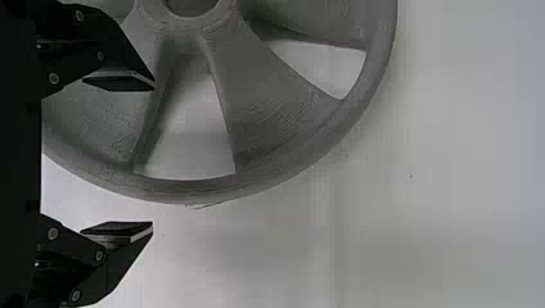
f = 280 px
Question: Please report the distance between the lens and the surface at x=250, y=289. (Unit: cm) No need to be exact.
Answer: 21 centimetres.

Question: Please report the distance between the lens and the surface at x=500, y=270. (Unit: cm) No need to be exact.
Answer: 22 centimetres.

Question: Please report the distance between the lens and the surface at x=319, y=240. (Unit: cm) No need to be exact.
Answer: 22 centimetres.

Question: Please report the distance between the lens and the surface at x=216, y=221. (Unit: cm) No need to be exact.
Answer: 22 centimetres.

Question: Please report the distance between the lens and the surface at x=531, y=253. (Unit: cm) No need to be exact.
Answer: 22 centimetres.

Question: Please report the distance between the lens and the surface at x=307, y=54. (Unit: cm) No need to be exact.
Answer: 23 centimetres.

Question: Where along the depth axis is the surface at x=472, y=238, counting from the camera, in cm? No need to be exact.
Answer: 22 centimetres.

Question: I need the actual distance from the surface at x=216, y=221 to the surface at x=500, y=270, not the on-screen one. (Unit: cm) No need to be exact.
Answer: 23 centimetres.

